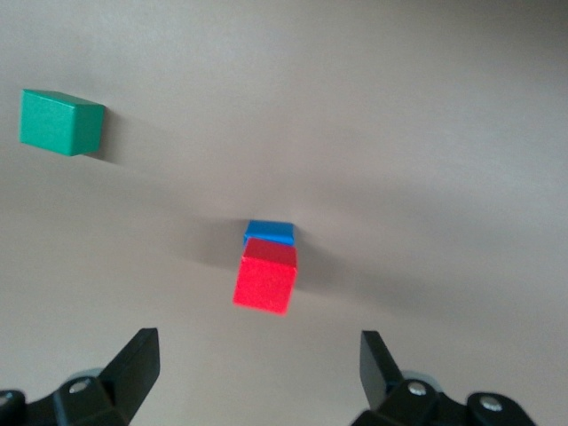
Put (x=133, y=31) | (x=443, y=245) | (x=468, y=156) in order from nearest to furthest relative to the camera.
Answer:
(x=133, y=31) → (x=468, y=156) → (x=443, y=245)

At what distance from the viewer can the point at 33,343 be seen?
0.441 metres

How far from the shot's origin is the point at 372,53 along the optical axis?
0.338 m

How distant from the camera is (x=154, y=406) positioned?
0.467 m

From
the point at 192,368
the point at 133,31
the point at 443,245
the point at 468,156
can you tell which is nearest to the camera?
the point at 133,31

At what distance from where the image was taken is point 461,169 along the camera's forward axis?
1.214ft

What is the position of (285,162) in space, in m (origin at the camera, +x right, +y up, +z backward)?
(-0.001, 0.055, -0.370)

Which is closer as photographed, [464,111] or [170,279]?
[464,111]

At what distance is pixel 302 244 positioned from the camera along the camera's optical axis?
397 millimetres

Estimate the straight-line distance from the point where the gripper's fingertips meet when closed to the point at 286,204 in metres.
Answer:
0.231

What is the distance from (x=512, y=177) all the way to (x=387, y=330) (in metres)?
0.229

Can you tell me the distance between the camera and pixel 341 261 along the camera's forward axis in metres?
0.402

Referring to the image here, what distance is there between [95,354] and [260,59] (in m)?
0.418

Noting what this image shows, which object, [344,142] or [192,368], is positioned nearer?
[344,142]

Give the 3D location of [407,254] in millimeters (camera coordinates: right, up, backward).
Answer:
(141, -46, -399)

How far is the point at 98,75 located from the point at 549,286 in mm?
560

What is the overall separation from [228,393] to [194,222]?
24.4cm

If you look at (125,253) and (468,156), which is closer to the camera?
(468,156)

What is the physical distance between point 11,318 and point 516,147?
63.0cm

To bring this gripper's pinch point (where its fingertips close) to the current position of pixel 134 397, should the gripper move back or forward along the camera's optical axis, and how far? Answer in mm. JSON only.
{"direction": "back", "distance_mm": 38}

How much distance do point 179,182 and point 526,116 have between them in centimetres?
37.4

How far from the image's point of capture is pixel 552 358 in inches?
17.20

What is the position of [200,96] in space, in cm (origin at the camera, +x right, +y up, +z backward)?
(-8.8, 12.1, -35.2)

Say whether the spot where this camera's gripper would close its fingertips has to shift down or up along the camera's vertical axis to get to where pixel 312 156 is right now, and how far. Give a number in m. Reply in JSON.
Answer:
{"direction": "up", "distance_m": 0.122}

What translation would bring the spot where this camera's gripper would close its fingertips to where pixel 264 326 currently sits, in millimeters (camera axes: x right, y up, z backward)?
(-16, -80, -265)

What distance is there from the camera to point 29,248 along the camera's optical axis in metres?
0.403

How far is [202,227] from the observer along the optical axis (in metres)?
0.392
